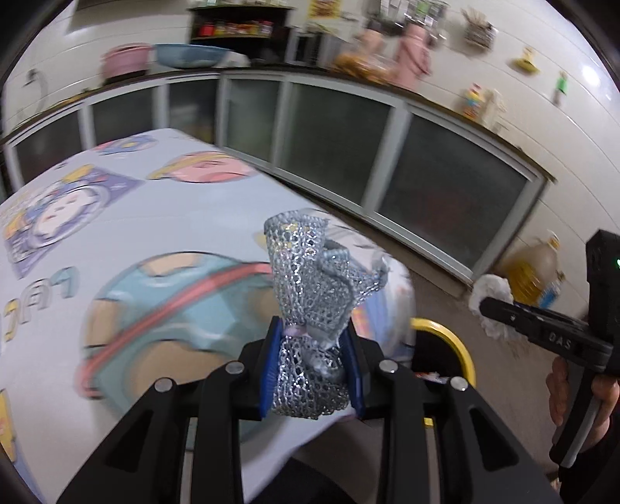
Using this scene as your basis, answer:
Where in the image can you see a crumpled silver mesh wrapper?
[310,295]

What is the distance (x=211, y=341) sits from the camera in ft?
0.487

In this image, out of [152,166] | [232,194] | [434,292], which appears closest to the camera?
[232,194]

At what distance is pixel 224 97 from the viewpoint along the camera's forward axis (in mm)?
1182

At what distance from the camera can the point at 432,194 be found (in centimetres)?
87.0

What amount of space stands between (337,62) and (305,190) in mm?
690

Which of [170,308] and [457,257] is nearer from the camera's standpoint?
[170,308]

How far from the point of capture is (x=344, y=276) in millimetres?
101

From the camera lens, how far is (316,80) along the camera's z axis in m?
0.841

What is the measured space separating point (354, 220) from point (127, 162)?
1.012 metres

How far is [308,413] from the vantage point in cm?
9.0

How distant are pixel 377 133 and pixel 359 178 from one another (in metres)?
0.233

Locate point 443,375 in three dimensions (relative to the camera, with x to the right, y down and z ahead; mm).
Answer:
(357, 300, 518)

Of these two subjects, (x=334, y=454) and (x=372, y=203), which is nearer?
(x=334, y=454)

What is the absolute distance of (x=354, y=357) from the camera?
81mm

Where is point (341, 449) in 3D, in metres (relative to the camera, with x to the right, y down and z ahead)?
(0.087, 0.519, 0.514)

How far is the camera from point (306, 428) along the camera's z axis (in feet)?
0.470

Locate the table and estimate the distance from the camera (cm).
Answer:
[116, 240], 19.6 cm

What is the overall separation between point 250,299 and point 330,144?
1.024m
